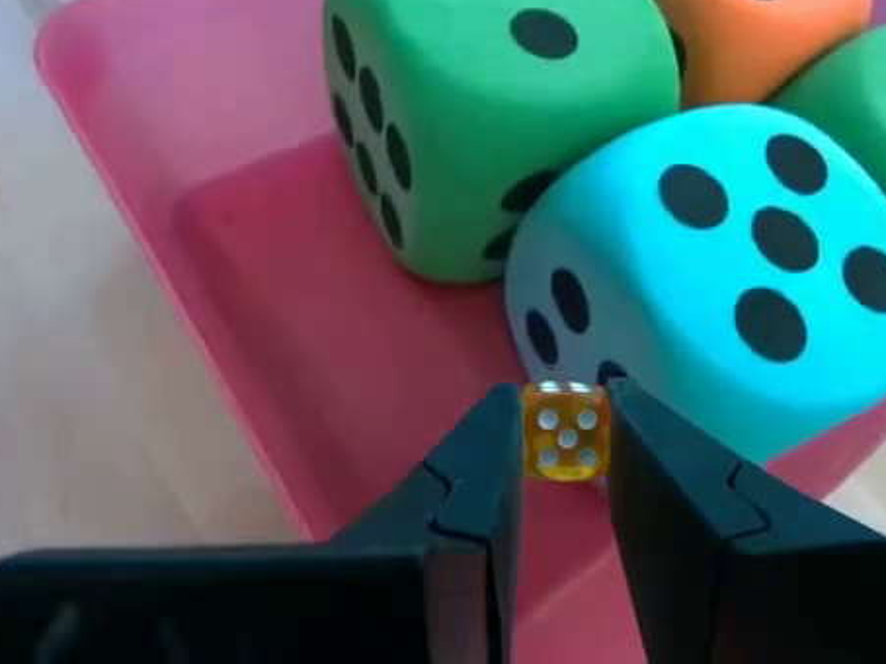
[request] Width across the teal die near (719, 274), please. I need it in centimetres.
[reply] That'd be about 9.8 cm.
